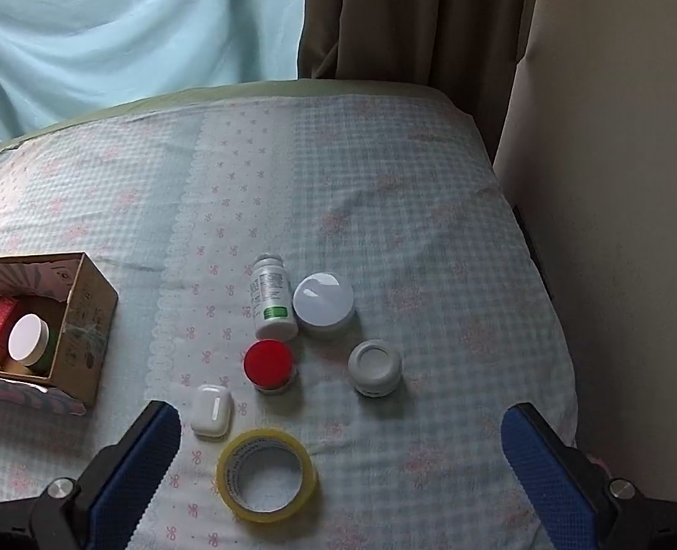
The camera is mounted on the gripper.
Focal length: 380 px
- the bed @ column 399, row 220 z distance from camera: 53.0 cm
- lens-to-yellow tape roll @ column 268, row 476 distance: 34.5 cm
- the white bottle @ column 269, row 301 distance from viewpoint: 41.2 cm
